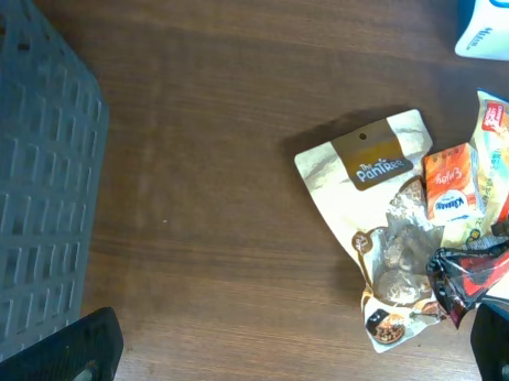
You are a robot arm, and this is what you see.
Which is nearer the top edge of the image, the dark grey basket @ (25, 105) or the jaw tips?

the dark grey basket @ (25, 105)

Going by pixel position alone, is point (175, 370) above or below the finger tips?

below

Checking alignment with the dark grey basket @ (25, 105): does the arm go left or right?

left

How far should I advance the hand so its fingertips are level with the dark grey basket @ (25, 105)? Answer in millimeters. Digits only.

183

